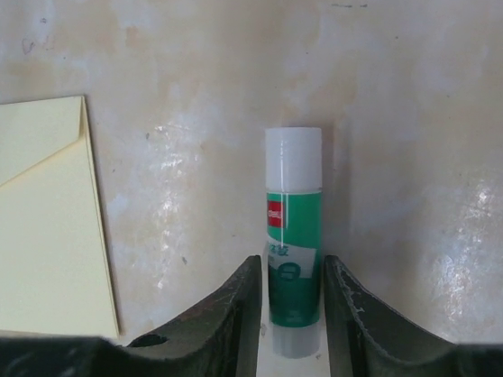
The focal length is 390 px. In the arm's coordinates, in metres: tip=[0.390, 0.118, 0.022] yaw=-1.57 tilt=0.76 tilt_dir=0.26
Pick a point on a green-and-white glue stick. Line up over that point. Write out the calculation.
Green-and-white glue stick: at (292, 143)
Where the gripper would land: (294, 263)
Offset right in the picture ≈ 0.001 m
Offset up in the picture ≈ 0.045 m
Picture right, in the arm's axes = (cos(yaw), sin(yaw)) = (cos(-1.57), sin(-1.57)) = (0.001, -1.000)
Picture up, in the arm's axes = (-sin(yaw), cos(yaw)) = (1.000, 0.001)
Move = offset right × picture right + offset up × picture up = 0.001 × (0.001, -1.000) + 0.045 × (1.000, 0.001) = (0.045, -0.001) m
Target = tip + move = (0.390, 0.118) + (0.045, -0.001) = (0.435, 0.117) m
Distance to move = √(0.045² + (-0.001)²) = 0.045 m
Lined up to begin with (within 0.02 m)? 0.045 ≥ 0.02, so no
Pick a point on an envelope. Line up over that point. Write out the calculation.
Envelope: at (16, 276)
Where the gripper would land: (294, 263)
Offset right in the picture ≈ -0.143 m
Offset up in the picture ≈ -0.019 m
Picture right, in the arm's axes = (cos(yaw), sin(yaw)) = (cos(-1.57), sin(-1.57)) = (0.001, -1.000)
Picture up, in the arm's axes = (-sin(yaw), cos(yaw)) = (1.000, 0.001)
Move = offset right × picture right + offset up × picture up = -0.143 × (0.001, -1.000) + (-0.019) × (1.000, 0.001) = (-0.019, 0.143) m
Target = tip + move = (0.390, 0.118) + (-0.019, 0.143) = (0.371, 0.261) m
Distance to move = √((-0.019)² + 0.143²) = 0.144 m
Lined up to begin with (within 0.02 m)? 0.144 ≥ 0.02, so no
